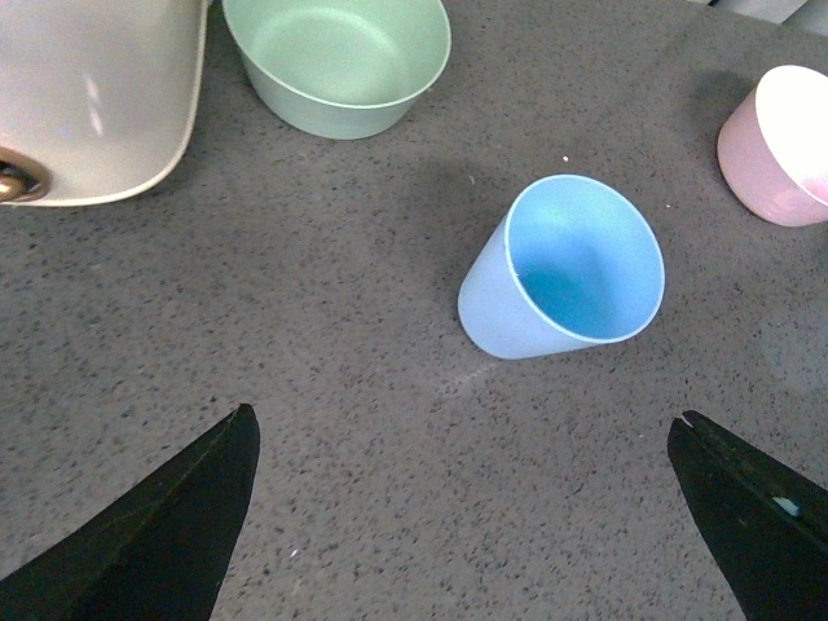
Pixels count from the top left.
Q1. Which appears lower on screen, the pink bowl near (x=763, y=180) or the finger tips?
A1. The finger tips

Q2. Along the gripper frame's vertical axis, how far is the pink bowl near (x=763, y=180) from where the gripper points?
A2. Down by 24 millimeters

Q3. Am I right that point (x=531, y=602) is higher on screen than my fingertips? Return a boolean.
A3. False

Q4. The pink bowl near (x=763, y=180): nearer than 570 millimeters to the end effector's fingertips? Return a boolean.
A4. True

